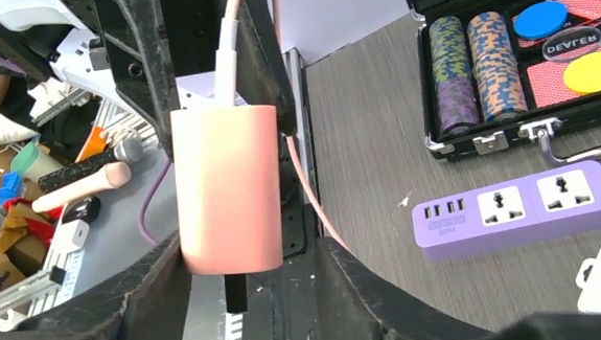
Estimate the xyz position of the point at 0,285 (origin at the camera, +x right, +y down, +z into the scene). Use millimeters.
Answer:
(-1535, 587, 2152)

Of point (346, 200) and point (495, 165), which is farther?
point (346, 200)

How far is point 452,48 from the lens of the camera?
1.762 ft

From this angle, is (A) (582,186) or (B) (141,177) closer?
(A) (582,186)

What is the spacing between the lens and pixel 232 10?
141mm

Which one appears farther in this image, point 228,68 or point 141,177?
point 141,177

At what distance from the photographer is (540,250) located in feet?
1.32

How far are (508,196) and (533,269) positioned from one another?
65 mm

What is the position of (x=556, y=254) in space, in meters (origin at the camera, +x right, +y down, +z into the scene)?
(0.215, 0.072, 0.395)

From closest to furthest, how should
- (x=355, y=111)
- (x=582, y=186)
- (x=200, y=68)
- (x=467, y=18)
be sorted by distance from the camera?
(x=200, y=68) < (x=582, y=186) < (x=467, y=18) < (x=355, y=111)

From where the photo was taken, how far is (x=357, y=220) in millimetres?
523

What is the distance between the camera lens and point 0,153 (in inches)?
130.90

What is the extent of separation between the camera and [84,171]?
862 mm

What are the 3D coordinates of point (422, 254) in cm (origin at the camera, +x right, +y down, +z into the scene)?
(12.0, 8.4, 45.6)

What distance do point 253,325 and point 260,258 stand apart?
41.9cm

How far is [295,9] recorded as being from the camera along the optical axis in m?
0.76

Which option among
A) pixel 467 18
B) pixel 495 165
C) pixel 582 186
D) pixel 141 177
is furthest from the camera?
pixel 141 177

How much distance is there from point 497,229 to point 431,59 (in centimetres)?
24.3

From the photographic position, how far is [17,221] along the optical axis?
2.54 meters

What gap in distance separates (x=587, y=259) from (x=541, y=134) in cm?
11.9

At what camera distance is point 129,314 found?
0.08 m

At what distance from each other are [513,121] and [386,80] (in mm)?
221
